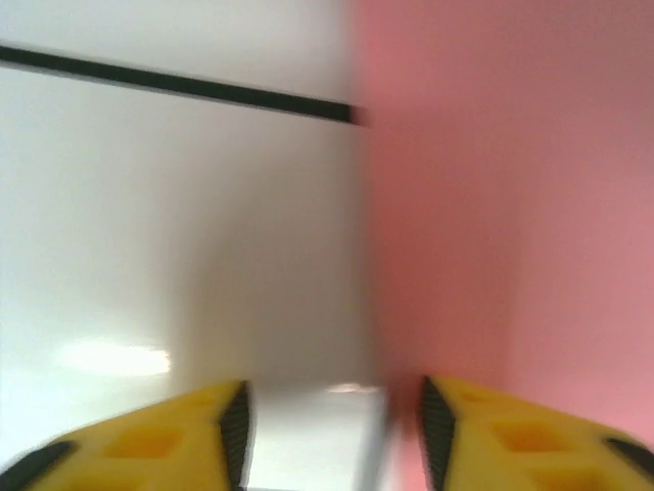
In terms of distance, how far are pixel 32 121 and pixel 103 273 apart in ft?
0.116

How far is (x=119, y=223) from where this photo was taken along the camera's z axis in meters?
0.091

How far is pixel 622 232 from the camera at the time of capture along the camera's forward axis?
0.098 meters

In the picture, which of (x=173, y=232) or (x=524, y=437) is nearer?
(x=524, y=437)

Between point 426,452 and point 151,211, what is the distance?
0.084 m

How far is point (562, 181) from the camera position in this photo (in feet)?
0.308

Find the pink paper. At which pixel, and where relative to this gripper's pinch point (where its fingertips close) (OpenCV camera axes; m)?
(511, 205), offset (0.041, -0.045, 0.001)

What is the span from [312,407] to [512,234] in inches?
2.60

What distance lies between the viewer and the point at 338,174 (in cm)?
9.2

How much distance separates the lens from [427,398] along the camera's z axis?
9.1 cm

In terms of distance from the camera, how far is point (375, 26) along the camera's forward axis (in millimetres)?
85

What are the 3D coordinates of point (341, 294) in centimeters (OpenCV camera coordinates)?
(0.4, 1.1, 9.8)

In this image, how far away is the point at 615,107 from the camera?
9.2cm

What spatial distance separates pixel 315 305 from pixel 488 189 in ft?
0.160

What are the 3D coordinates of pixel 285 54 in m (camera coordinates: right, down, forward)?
(-0.009, -0.042, 0.086)

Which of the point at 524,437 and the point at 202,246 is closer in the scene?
the point at 524,437

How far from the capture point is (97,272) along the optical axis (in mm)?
93
